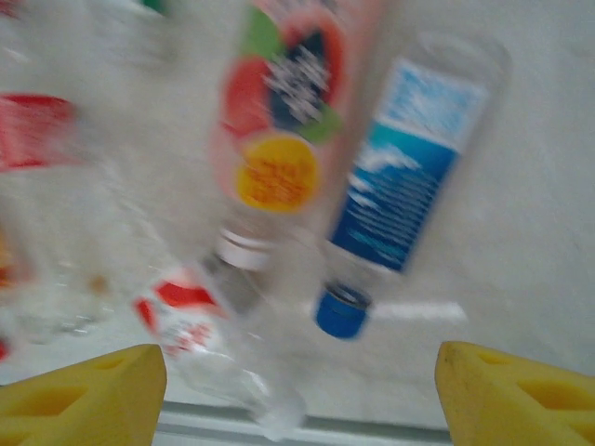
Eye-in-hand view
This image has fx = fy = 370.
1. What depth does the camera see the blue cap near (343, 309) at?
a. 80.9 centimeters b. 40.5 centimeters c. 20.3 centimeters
c
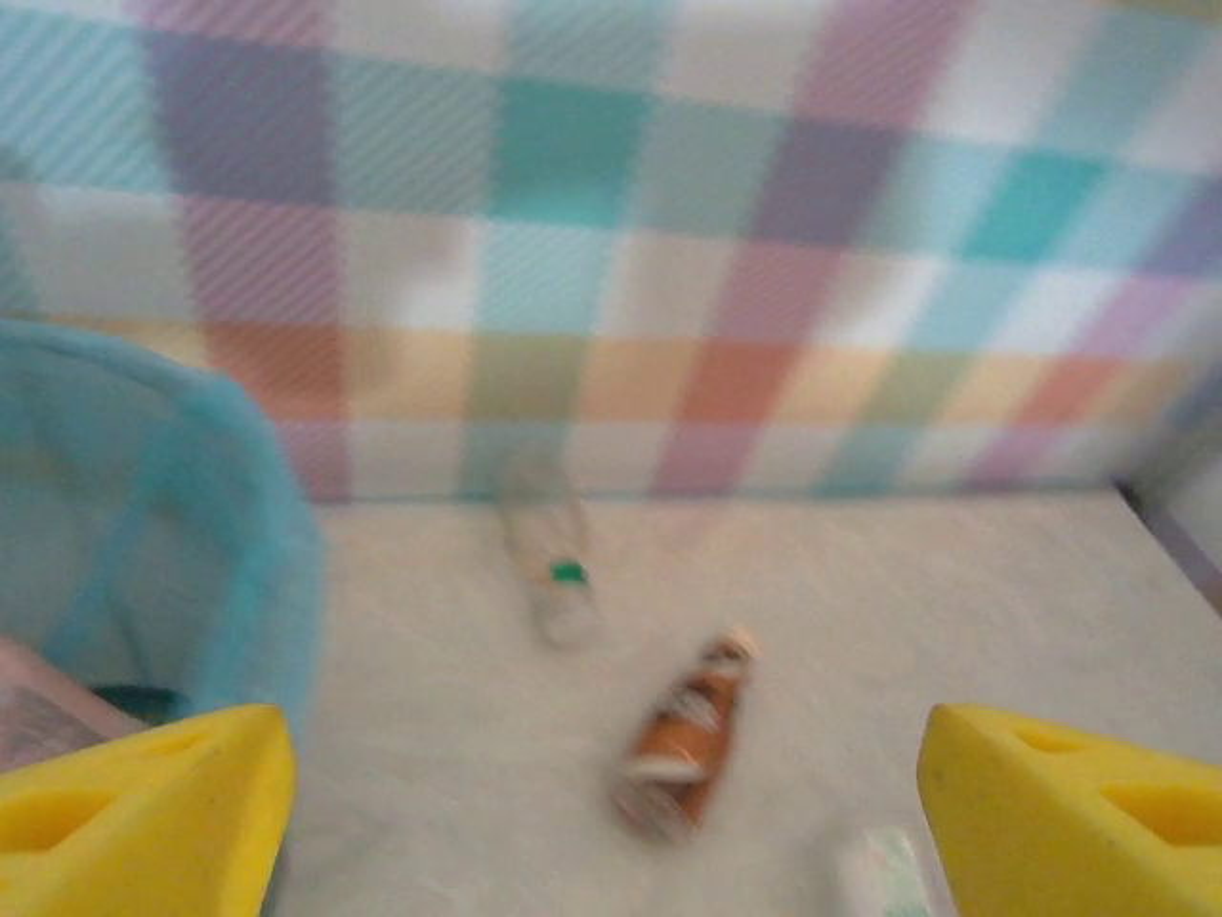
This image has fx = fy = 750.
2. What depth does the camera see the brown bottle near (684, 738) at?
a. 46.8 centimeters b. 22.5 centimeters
a
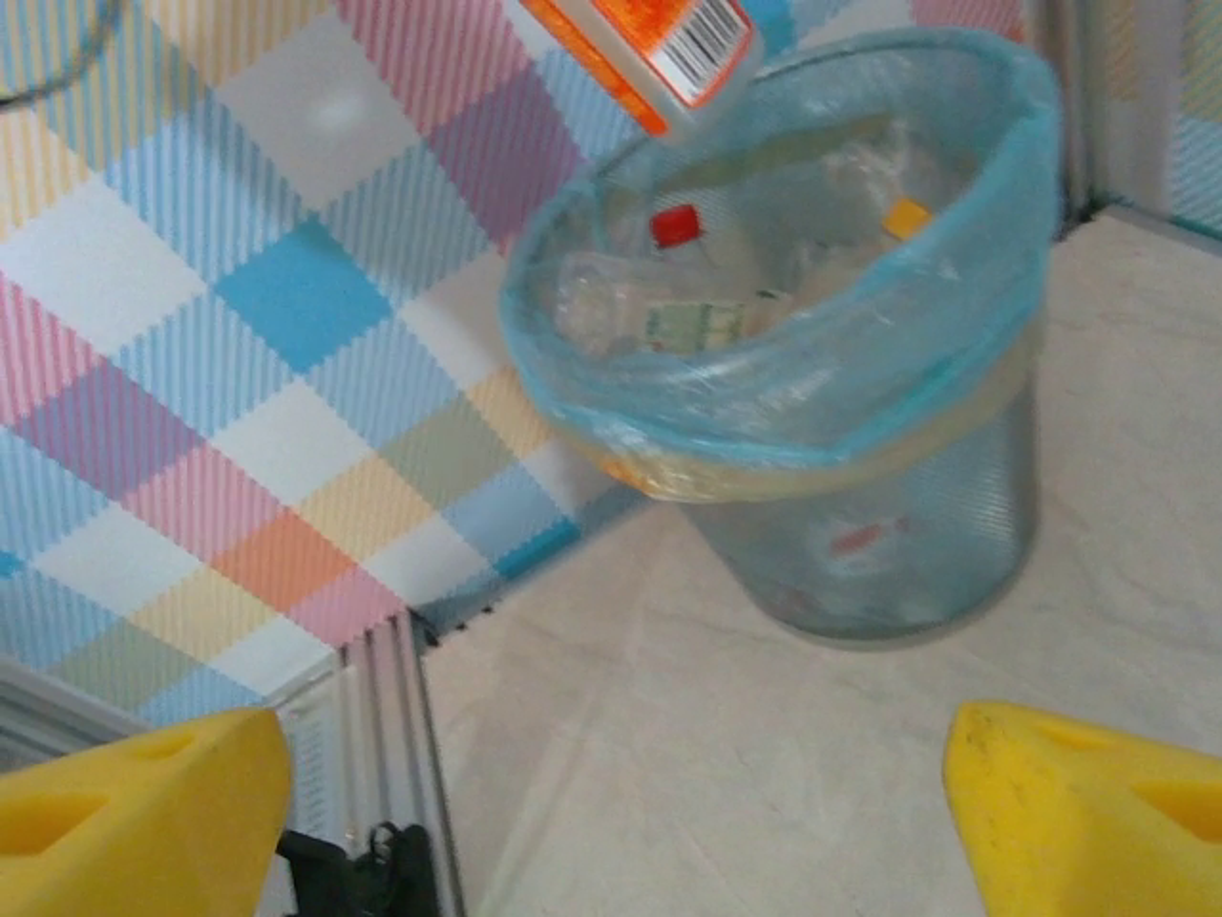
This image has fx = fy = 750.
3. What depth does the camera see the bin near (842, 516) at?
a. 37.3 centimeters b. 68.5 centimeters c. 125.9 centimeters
a
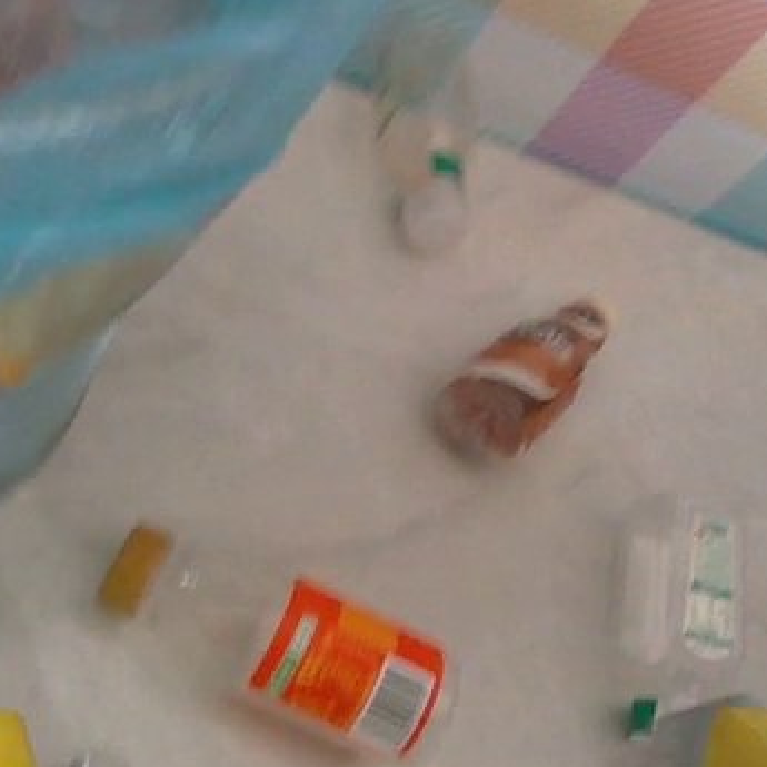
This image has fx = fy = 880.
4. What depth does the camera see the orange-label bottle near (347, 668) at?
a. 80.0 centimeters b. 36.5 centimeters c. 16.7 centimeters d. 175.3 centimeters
b
